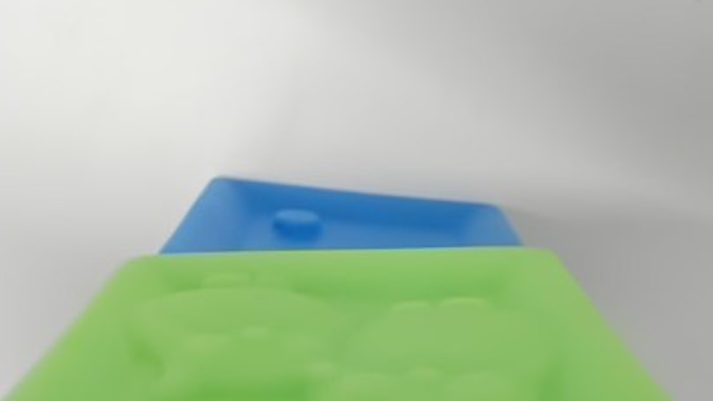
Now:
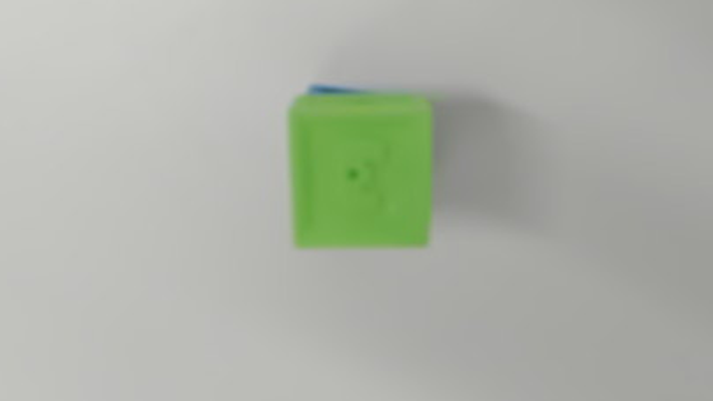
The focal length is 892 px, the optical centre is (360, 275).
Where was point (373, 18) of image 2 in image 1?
[378, 2]
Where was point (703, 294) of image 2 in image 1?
out of view
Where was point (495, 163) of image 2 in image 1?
[693, 372]
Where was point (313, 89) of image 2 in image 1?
[217, 194]
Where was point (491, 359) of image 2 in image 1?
out of view
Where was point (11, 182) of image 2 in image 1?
out of view
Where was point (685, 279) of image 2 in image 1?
out of view
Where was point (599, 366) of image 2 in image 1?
out of view
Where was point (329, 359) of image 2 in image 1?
out of view
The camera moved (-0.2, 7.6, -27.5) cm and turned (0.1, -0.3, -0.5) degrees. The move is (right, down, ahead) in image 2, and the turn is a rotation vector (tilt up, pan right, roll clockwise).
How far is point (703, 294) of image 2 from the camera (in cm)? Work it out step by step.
In image 1: out of view, so can't triangulate
Depth by eye ~ 46.8 cm
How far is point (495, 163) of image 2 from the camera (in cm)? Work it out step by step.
In image 1: (693, 372)
Lens distortion: small
Without the rotation = (693, 372) rotated by (-0.1, 0.3, 0.5) degrees = (698, 377)
Parallax in y = 377 - 163 = 214 px
Pixels from centre = 377 - 275 = 102 px
Depth = (focal length * move down - pixels from centre * move ahead) / parallax = (892 * 7.6 - 102 * (-27.5)) / 214 = (6779.2 - (-2805)) / 214 = 9584.2 / 214 = 44.8 cm
